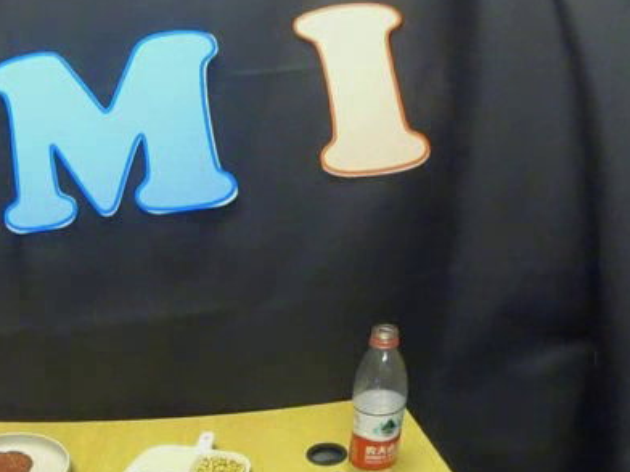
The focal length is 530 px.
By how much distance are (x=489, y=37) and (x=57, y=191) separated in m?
0.732

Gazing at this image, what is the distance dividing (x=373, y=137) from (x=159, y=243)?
0.366 m

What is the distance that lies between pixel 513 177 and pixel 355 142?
260mm

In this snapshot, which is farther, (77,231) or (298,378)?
(298,378)

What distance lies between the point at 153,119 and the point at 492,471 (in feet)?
2.913

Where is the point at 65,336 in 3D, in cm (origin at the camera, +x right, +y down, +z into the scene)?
(-38.2, 17.5, 71.3)

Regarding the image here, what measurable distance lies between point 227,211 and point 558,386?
2.155 feet

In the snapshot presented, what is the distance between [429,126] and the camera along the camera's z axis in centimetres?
78.4

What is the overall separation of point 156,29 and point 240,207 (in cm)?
33.1

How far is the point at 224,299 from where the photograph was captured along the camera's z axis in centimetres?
75.5

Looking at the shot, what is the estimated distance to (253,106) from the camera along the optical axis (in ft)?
2.393

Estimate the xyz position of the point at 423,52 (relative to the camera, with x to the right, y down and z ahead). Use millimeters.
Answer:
(184, -330, 768)

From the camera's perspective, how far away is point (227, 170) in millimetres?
733

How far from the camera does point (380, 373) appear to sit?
1.760ft

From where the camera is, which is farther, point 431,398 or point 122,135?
point 431,398

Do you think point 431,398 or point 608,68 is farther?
point 431,398

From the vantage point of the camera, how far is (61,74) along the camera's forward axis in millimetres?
659

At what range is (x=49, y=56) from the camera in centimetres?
65.1

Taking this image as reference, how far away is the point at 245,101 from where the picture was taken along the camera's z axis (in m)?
0.726

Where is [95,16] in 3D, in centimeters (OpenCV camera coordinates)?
(-30.8, -38.4, 66.2)

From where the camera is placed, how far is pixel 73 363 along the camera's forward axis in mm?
720
